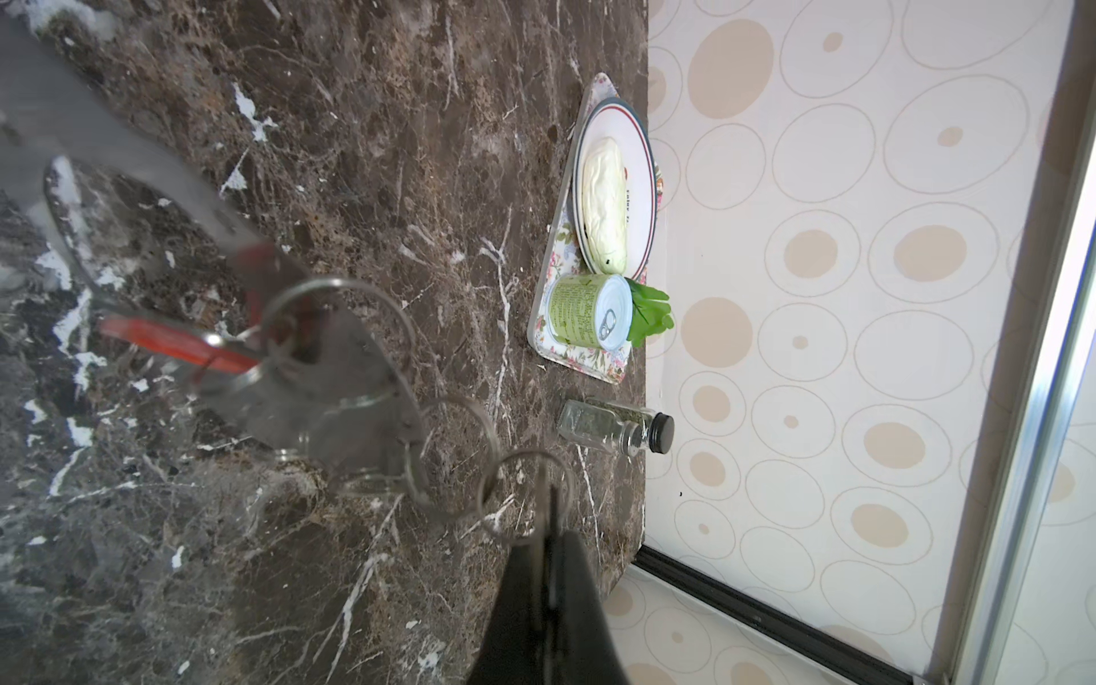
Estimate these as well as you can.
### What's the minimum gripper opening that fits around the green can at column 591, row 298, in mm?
92 millimetres

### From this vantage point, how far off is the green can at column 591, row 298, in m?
0.368 metres

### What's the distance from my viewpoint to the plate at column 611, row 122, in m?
0.430 metres

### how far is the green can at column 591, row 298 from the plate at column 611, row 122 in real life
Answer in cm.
20.3 centimetres

